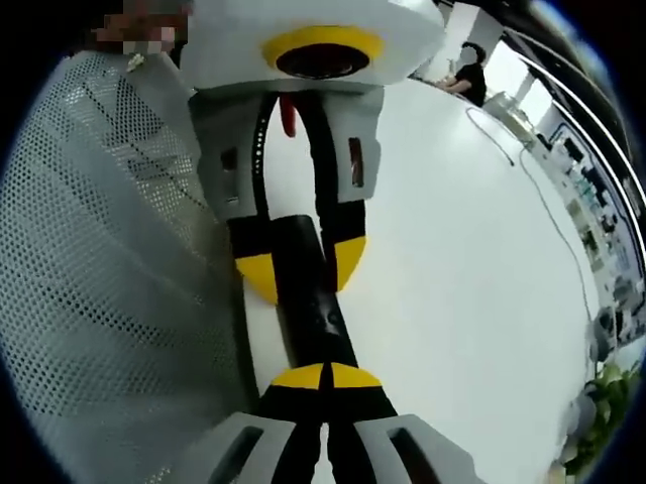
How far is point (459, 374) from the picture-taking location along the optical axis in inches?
5.56

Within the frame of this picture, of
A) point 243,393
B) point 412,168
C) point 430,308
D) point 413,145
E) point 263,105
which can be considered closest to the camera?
point 263,105

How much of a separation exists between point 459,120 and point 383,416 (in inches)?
25.83

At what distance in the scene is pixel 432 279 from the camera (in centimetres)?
17.7

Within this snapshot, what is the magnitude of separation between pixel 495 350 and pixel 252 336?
233 millimetres

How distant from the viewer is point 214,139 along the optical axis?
0.076 metres

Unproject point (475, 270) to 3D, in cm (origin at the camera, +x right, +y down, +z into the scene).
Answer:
(16.6, 1.2, 18.9)

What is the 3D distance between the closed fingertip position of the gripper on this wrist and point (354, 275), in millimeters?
60

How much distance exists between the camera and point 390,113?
1.022 feet

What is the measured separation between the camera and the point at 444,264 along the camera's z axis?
18.6 centimetres

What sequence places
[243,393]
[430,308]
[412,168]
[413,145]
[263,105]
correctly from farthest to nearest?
[413,145] > [412,168] > [430,308] > [243,393] > [263,105]

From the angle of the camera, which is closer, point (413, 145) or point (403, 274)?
point (403, 274)

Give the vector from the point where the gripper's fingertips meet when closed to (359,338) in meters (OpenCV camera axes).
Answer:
(0.015, 0.003, 0.021)

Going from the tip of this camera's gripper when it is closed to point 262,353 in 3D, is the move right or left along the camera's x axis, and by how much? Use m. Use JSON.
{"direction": "left", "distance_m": 0.054}

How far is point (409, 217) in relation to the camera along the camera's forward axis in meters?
0.204

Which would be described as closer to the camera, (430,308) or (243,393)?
(243,393)

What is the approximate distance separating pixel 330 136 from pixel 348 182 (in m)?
0.027

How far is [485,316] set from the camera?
0.168 metres

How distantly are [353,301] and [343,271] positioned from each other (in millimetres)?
31

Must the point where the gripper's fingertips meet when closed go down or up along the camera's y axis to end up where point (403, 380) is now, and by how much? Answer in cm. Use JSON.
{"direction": "down", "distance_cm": 3.8}

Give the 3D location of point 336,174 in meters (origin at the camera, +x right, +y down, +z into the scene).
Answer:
(0.007, -0.044, 0.105)

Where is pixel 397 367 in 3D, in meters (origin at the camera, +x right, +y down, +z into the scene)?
(0.056, 0.083, 0.141)

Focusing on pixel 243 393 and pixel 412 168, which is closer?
pixel 243 393

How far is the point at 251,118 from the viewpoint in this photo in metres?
0.075

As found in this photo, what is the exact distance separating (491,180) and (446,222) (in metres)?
0.209

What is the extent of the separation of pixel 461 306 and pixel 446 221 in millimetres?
98

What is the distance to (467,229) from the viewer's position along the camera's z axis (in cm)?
21.3
